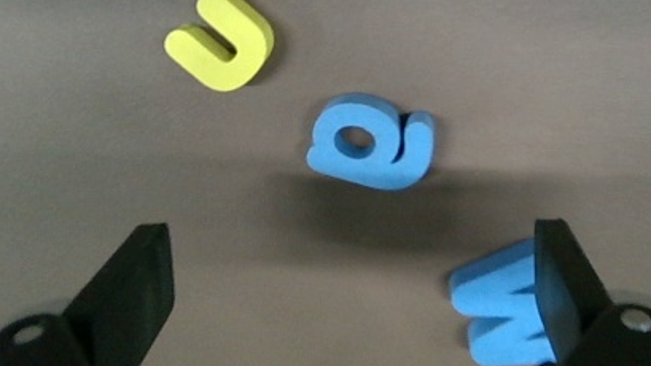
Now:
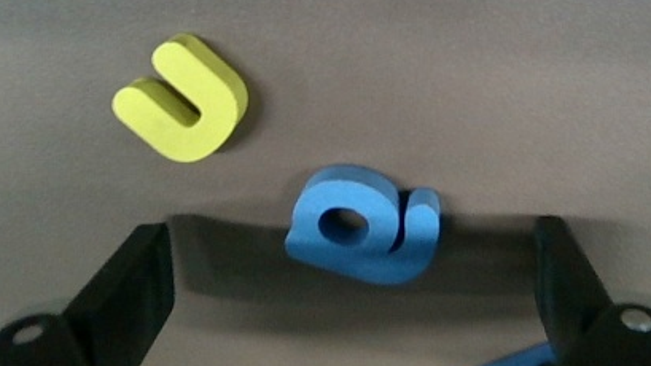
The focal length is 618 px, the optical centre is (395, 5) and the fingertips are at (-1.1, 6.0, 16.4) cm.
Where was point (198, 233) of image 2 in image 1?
[234, 152]
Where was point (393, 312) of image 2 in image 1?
[397, 216]
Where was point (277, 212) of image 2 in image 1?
[301, 132]
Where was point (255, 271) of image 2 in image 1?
[281, 184]
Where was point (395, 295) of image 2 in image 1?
[398, 197]
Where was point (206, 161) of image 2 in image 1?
[240, 91]
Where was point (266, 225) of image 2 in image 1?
[291, 143]
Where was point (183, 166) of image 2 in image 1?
[222, 95]
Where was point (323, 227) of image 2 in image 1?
[338, 143]
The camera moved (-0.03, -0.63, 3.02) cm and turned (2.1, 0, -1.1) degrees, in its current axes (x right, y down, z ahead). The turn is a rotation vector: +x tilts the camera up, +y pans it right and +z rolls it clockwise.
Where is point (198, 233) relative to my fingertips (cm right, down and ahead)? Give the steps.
Same point in image 1: (234, 152)
Lens distortion: small
Without the rotation = (234, 152) rotated by (-2.1, 0, 1.1) degrees = (229, 173)
Disparity in y = 173 - 233 = -60 px
Pixels from centre = 173 - 5 = 168 px
Depth = (focal length * move down - pixels from centre * move ahead) / disparity = (618 * (-0.63) - 168 * 3.02) / (-60) = (-389.34 - 507.36) / (-60) = -896.7 / (-60) = 14.9 cm
Right of the camera = (x - centre x) * depth / focal length = (198 - 395) * 14.9 / 618 = -4.7 cm
Down from the camera = (y - centre y) * depth / focal length = (233 - 5) * 14.9 / 618 = 5.5 cm
Offset = (right, down, depth) - fingertips = (-4.7, 5.5, 14.9) - (-1.1, 6.0, 16.4) = (-3.6, -0.5, -1.5) cm
Between the fingers? maybe
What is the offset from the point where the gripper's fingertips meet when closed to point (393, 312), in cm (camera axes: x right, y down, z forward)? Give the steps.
Same point in image 1: (397, 216)
Lens distortion: small
Without the rotation = (397, 216) rotated by (-2.1, 0, 1.1) degrees = (393, 242)
Disparity in y = 242 - 312 = -70 px
Pixels from centre = 242 - 5 = 237 px
Depth = (focal length * move down - pixels from centre * move ahead) / disparity = (618 * (-0.63) - 237 * 3.02) / (-70) = (-389.34 - 715.74) / (-70) = -1105.08 / (-70) = 15.8 cm
Right of the camera = (x - centre x) * depth / focal length = (393 - 395) * 15.8 / 618 = -0.1 cm
Down from the camera = (y - centre y) * depth / focal length = (312 - 5) * 15.8 / 618 = 7.8 cm
Offset = (right, down, depth) - fingertips = (-0.1, 7.8, 15.8) - (-1.1, 6.0, 16.4) = (1.0, 1.8, -0.6) cm
Between the fingers? no
